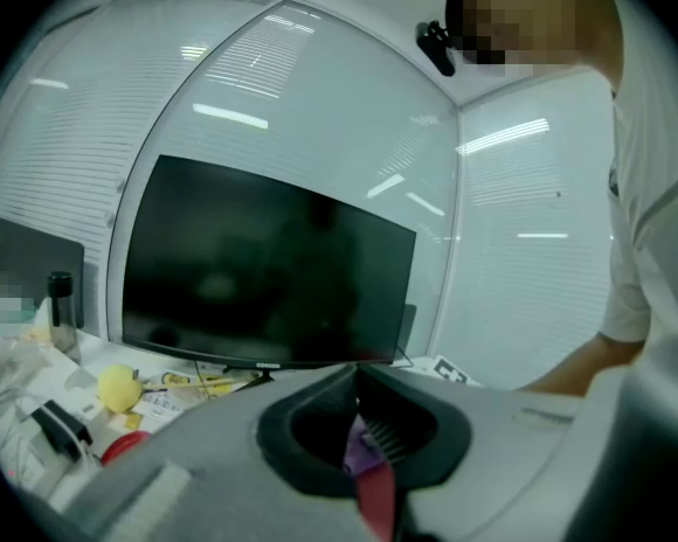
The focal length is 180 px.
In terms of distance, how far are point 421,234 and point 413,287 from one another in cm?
24.4

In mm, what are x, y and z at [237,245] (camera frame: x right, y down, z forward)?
(-189, -48, 308)

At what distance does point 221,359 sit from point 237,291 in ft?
0.465

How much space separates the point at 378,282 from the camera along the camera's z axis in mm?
425

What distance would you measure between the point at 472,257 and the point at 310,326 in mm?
832

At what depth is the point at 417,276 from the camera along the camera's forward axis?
74.2cm

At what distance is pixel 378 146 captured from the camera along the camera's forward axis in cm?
60.4

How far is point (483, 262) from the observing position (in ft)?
2.244

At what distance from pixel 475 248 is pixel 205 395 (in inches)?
44.53

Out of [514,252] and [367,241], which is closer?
[367,241]

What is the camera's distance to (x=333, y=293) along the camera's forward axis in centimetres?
38.2

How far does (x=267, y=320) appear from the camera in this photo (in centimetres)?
33.1

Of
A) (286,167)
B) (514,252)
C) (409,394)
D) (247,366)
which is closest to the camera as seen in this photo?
(409,394)

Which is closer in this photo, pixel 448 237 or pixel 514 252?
pixel 514 252

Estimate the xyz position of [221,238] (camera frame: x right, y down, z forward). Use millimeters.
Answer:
(-218, -61, 296)

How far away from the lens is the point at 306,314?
0.361m

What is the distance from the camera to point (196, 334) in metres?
0.277

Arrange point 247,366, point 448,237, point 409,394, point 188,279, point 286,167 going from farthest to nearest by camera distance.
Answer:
1. point 448,237
2. point 286,167
3. point 247,366
4. point 188,279
5. point 409,394

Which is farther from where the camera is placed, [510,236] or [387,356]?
[510,236]

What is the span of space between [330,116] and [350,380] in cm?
75.1

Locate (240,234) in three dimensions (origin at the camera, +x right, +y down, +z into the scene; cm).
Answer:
(-18.6, -7.0, 30.9)

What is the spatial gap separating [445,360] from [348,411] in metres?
0.874

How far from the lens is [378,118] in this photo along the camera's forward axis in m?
0.595
